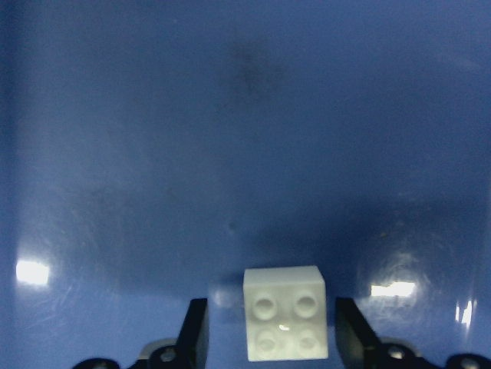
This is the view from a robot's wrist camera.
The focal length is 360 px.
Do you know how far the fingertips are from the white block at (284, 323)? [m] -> Approximately 0.019 m
